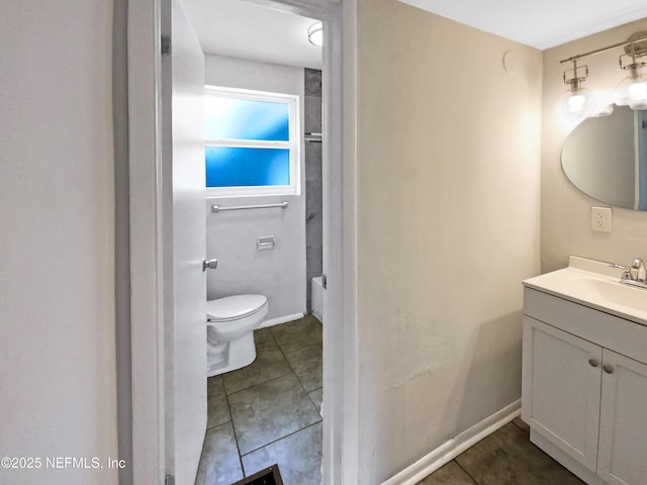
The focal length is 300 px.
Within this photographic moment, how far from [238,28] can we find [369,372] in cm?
212

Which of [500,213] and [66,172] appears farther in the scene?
[500,213]

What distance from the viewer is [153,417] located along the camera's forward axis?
0.82 meters

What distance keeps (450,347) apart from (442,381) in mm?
169

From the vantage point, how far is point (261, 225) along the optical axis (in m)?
2.70

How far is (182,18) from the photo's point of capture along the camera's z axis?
1066 mm

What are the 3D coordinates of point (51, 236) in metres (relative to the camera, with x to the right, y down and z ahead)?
(-0.63, -0.01, 0.68)

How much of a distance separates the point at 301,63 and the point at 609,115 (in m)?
2.10

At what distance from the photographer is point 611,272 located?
150 centimetres

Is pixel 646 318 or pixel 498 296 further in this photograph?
pixel 498 296

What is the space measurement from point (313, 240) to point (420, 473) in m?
1.98

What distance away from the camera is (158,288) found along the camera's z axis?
2.72 feet

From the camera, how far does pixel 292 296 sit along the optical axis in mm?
2930

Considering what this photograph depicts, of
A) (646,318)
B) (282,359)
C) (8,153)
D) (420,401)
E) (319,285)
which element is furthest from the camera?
(319,285)

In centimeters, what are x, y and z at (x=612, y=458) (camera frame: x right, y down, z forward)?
(117, 88, 120)

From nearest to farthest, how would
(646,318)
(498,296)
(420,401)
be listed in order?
(646,318) → (420,401) → (498,296)

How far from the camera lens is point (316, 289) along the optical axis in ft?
9.76

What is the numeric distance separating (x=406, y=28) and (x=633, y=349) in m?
1.51

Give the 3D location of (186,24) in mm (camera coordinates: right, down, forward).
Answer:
(-522, -831, 1130)

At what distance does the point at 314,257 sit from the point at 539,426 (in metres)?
2.04

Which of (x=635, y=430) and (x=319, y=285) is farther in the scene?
(x=319, y=285)

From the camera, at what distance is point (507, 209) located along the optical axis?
160 cm

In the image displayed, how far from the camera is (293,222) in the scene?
2834 millimetres
